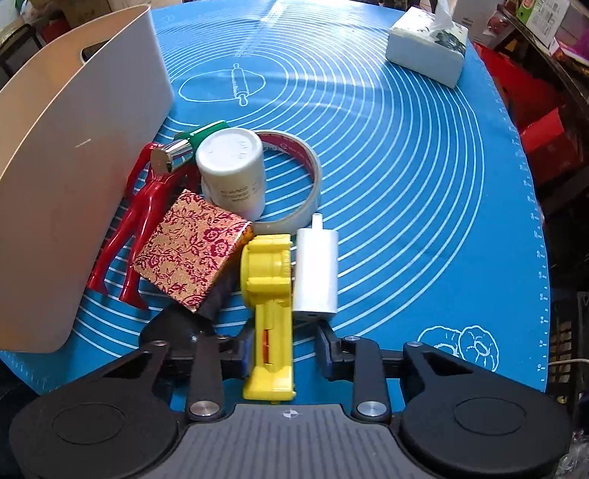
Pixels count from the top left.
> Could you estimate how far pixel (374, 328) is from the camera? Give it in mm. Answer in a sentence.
Pixel (374, 328) is at a depth of 164 mm.
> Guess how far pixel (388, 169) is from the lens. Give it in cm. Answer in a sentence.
From the lens, pixel (388, 169) is about 21.3 cm away.
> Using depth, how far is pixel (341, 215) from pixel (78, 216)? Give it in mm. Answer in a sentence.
Pixel (78, 216) lies at a distance from pixel (341, 215) of about 183 mm.
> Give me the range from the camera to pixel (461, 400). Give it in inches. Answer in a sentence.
Looking through the camera, pixel (461, 400) is about 2.0 in away.
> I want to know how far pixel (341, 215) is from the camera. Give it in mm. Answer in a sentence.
Relative to the camera, pixel (341, 215) sits at a depth of 196 mm.
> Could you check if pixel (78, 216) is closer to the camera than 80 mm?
No
